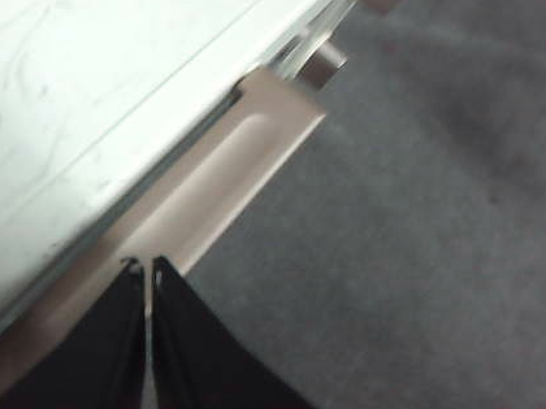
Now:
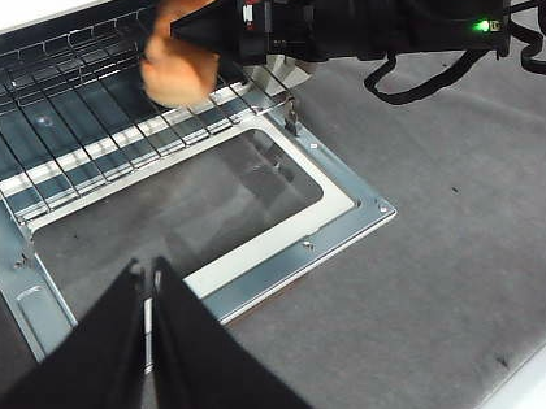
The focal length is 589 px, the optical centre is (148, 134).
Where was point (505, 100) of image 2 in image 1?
[517, 45]
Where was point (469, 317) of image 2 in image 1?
[534, 402]
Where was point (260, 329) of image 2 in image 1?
out of view
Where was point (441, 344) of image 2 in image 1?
out of view
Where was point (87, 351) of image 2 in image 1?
on the gripper
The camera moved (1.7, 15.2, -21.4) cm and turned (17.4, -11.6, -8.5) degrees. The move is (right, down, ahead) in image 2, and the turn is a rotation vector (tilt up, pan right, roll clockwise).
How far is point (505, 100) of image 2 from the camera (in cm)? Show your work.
Same point in image 1: (517, 45)
Lens distortion: small
Corrected for the turn = (517, 45) rotated by (-17.4, 11.6, 8.5) degrees = (715, 302)
Shift in x = 715 - 505 = 210 px
Pixels from centre = 715 - 148 = 567 px
Depth = (focal length × move right - pixels from centre × move ahead) / shift = (589 × 1.7 - 567 × (-21.4)) / 210 = (1001.3 - (-12133.8)) / 210 = 13135.1 / 210 = 62.5 cm
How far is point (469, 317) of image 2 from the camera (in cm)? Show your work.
Same point in image 1: (534, 402)
Lens distortion: small
Corrected for the turn = (534, 402) rotated by (-17.4, 11.6, 8.5) degrees = (797, 858)
Shift in y = 858 - 317 = 541 px
Pixels from centre = 858 - 134 = 724 px
Depth = (focal length × move down - pixels from centre × move ahead) / shift = (589 × 15.2 - 724 × (-21.4)) / 541 = (8952.8 - (-15493.6)) / 541 = 24446.4 / 541 = 45.2 cm
